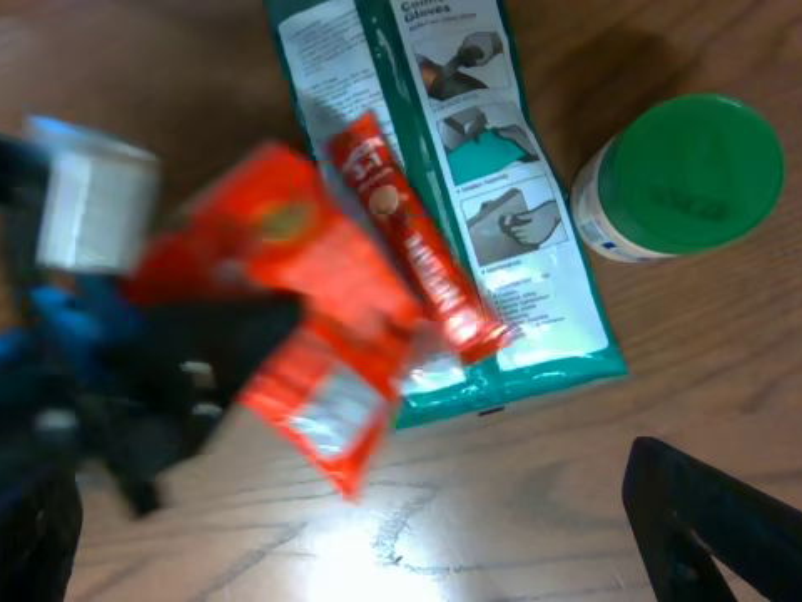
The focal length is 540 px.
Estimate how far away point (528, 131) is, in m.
0.30
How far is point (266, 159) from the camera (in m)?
0.26
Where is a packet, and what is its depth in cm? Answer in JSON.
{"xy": [266, 239], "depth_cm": 24.5}
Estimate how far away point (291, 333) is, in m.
0.23
